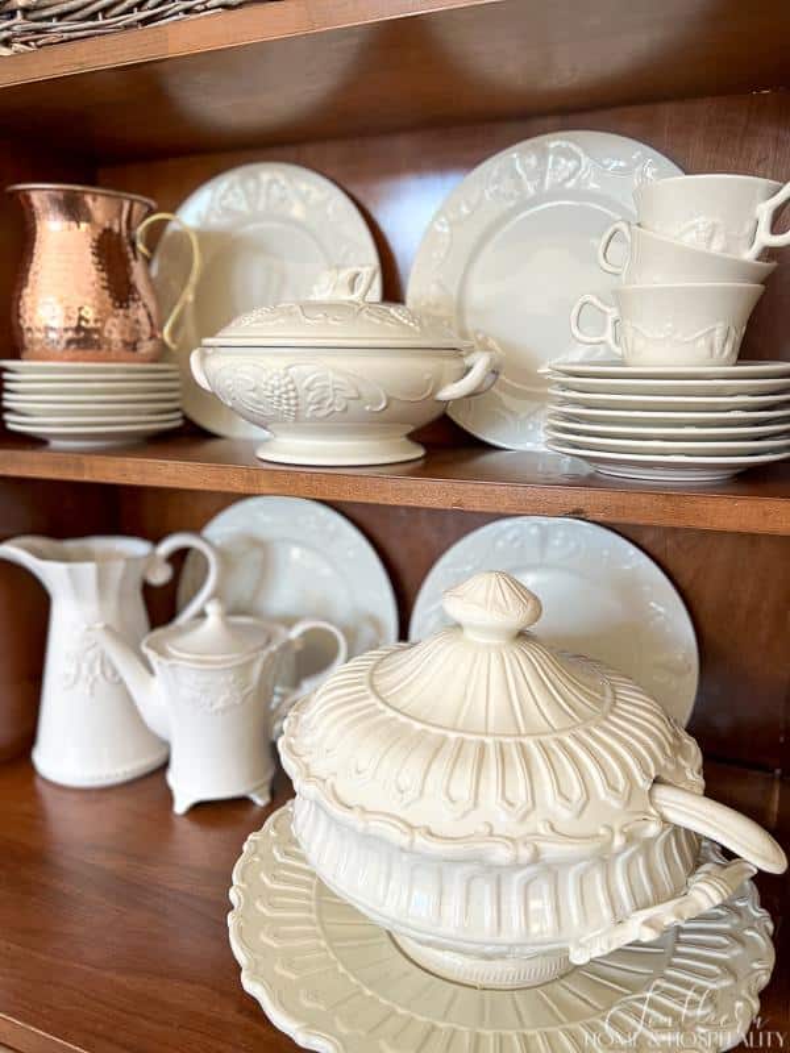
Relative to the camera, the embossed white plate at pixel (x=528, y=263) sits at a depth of 38.6 in.
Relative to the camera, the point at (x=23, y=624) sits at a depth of 43.7 in.
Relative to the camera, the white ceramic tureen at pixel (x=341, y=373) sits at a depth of 32.2 in.
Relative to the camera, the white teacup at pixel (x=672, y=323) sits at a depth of 30.0 in.
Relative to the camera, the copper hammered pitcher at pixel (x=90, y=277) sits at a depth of 39.0 in.
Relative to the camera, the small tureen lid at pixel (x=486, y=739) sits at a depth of 29.6 in.
